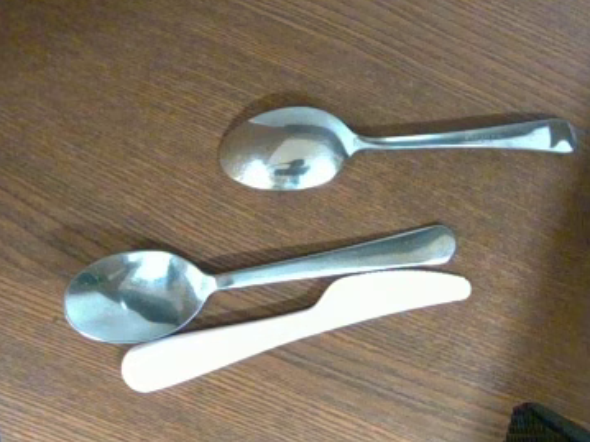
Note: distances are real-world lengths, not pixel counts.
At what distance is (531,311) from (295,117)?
15.8 cm

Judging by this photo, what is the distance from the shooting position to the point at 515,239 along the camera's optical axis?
0.29m

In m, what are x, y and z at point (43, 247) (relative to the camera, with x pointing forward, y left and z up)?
(0.249, 0.121, -0.013)

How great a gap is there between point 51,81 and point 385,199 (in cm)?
18.0

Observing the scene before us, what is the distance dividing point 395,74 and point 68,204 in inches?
7.18

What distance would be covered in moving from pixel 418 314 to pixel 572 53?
173 mm

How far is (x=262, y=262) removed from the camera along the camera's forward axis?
0.868 ft

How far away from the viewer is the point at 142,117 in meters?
0.27

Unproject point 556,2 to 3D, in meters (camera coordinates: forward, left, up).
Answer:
(0.317, -0.147, 0.123)

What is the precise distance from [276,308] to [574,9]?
24.0cm

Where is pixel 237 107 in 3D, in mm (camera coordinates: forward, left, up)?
(276, 30, 58)

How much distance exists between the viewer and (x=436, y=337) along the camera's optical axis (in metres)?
0.27

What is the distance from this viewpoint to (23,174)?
0.25m

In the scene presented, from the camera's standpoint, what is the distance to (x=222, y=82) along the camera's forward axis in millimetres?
277

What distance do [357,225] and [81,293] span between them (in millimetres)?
137

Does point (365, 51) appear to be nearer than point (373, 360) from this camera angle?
No

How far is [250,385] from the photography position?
253 mm

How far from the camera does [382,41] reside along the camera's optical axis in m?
0.30

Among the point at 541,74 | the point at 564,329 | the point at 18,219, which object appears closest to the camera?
the point at 18,219

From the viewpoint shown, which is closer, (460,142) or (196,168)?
(196,168)

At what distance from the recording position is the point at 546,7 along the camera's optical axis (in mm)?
316

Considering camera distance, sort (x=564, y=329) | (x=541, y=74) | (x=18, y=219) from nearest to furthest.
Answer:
1. (x=18, y=219)
2. (x=564, y=329)
3. (x=541, y=74)

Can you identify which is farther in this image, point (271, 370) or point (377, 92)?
point (377, 92)
